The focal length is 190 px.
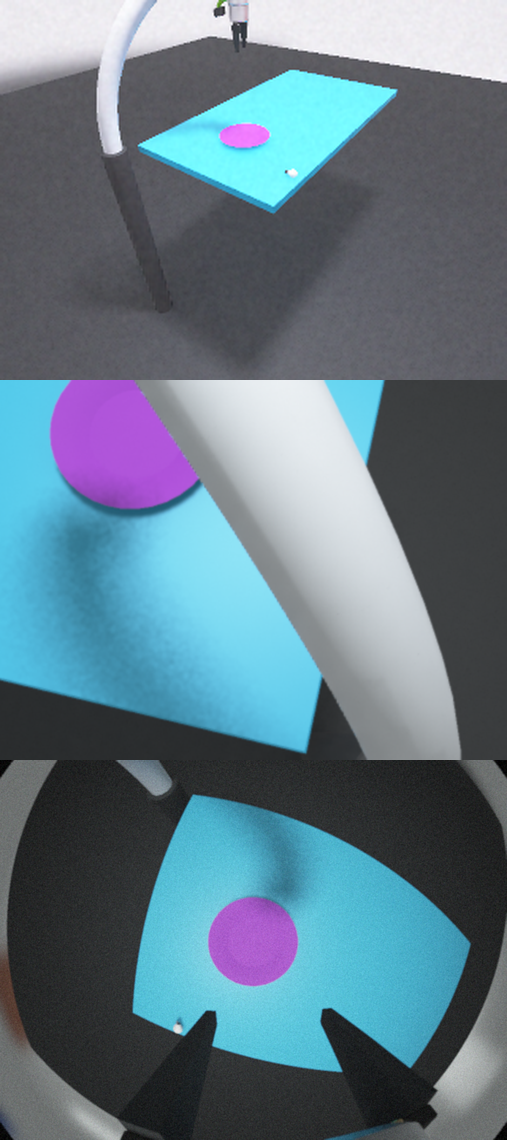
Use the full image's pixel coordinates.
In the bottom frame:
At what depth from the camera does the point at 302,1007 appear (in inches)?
17.25

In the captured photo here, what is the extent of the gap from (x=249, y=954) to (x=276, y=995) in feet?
0.375

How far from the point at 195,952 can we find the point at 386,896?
483 millimetres

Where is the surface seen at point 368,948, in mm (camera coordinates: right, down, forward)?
(283, -3, 408)

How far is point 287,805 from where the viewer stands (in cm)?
112.3

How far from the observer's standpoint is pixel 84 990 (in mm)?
1443

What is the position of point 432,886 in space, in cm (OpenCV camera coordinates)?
(174.9, -61.6, 120.3)

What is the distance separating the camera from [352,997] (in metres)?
0.433

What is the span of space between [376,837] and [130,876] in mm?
2042

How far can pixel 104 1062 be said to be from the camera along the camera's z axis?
5.439 ft

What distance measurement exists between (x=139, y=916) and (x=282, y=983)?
1.339 metres

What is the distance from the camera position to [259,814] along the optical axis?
351 millimetres

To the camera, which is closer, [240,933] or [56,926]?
[240,933]

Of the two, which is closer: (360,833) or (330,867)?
(330,867)

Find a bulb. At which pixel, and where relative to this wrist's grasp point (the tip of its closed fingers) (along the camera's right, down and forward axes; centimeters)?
(177, 1027), offset (-20.2, 15.8, 32.9)

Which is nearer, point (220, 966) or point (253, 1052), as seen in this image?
point (220, 966)

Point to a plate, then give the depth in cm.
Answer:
(253,941), 40.4 cm

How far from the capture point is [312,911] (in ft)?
1.292

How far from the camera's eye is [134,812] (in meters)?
1.113
